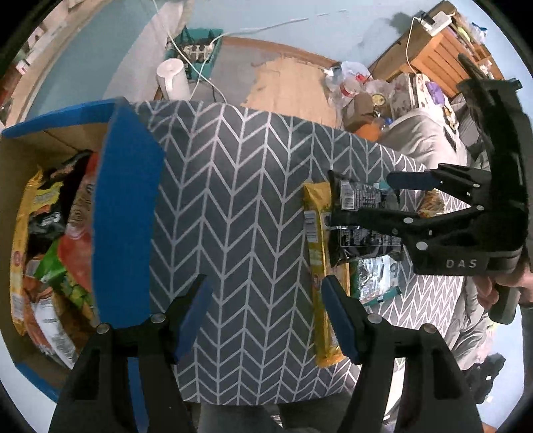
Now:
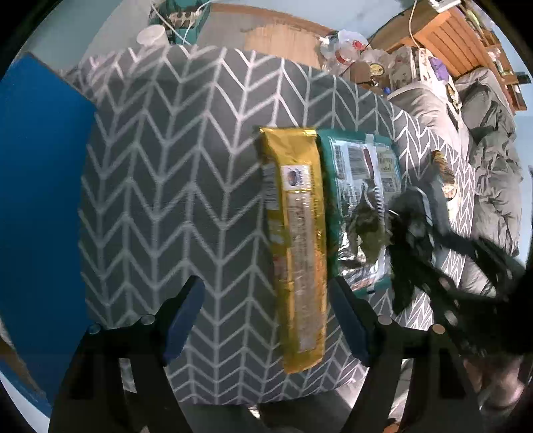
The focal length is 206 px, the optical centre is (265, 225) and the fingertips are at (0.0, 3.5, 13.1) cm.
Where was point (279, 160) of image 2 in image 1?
[319, 208]
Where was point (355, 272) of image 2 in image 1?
[369, 286]
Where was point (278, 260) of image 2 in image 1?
[317, 277]
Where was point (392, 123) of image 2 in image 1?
[394, 167]
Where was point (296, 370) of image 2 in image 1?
[326, 367]
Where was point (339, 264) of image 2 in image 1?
[358, 280]
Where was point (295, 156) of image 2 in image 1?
[328, 204]
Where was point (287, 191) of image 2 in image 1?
[324, 230]
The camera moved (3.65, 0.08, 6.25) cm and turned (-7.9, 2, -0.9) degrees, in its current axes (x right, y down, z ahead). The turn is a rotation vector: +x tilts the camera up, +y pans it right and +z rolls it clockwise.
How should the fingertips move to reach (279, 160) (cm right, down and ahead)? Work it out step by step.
Match in image 1: (319, 208)
Lens distortion: small
With the camera's turn undone = (319, 208) rotated by (7.9, -2, 0.9) degrees = (313, 180)
Parallax in x = 313 - 279 = 34 px
Pixels from centre = 313 - 265 = 48 px
Depth = (focal length · move right - pixels from centre · move ahead) / parallax = (206 · 3.65 - 48 · 6.25) / 34 = (751.9 - 300) / 34 = 451.9 / 34 = 13.3 cm
Right of the camera ≈ 1.0 cm
Down from the camera ≈ -4.4 cm
Offset = (right, down, depth) - fingertips = (1.0, -4.4, 13.3) - (0.0, 3.5, 13.1) = (1.0, -7.9, 0.2) cm
Between the fingers? no
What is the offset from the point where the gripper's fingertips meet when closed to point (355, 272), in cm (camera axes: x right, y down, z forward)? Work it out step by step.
Match in image 1: (369, 286)
Lens distortion: too large to triangulate
Depth ≈ 16.6 cm
Right of the camera ≈ 8.0 cm
Down from the camera ≈ 4.2 cm
Offset = (right, down, depth) - fingertips = (8.0, 4.2, 16.6) - (0.0, 3.5, 13.1) = (8.0, 0.7, 3.5) cm
Between the fingers? no
